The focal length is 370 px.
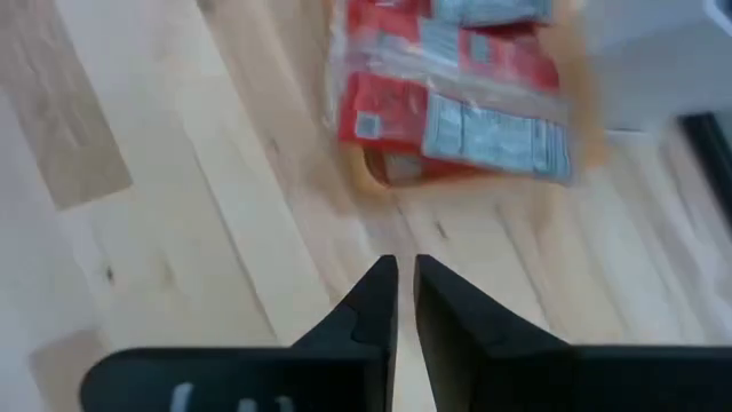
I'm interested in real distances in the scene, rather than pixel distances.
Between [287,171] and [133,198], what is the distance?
105 mm

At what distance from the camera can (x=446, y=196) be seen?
30.8 cm

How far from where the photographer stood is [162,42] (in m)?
0.275

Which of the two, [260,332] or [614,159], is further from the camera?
[614,159]

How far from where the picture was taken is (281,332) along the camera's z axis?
0.846 ft

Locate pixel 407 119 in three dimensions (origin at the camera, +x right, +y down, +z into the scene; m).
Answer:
(0.023, -0.053, 0.223)

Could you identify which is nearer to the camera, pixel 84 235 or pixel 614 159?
pixel 84 235

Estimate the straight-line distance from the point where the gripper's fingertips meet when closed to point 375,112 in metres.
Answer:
0.133

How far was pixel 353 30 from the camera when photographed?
0.234 m

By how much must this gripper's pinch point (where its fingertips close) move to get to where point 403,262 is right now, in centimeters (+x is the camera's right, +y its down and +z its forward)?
(1.6, 2.4, 18.0)

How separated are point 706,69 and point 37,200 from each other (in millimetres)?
434

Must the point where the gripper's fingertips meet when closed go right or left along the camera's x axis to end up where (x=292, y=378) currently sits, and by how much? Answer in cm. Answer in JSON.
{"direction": "left", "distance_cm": 1.8}

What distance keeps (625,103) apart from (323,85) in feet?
0.778

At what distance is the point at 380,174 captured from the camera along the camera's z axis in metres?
0.228

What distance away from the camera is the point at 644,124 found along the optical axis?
29.3cm

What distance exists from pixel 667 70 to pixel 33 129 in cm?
42.4

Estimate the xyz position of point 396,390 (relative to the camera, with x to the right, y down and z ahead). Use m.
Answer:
(0.020, 0.134, 0.270)

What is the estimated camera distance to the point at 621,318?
0.330 m

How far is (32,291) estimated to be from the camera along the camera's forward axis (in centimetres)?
22.6

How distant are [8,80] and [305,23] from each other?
208 mm

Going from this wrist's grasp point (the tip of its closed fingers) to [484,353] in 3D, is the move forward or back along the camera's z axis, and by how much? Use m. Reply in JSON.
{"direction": "back", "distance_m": 0.052}

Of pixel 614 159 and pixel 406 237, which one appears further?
pixel 614 159

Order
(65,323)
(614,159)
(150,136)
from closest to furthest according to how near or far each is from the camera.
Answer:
(65,323), (150,136), (614,159)

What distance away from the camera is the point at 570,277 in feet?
1.064

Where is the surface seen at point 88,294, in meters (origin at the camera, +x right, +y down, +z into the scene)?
(-0.179, 0.055, 0.233)

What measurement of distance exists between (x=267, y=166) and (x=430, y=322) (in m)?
0.216

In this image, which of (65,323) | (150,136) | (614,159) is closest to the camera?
(65,323)
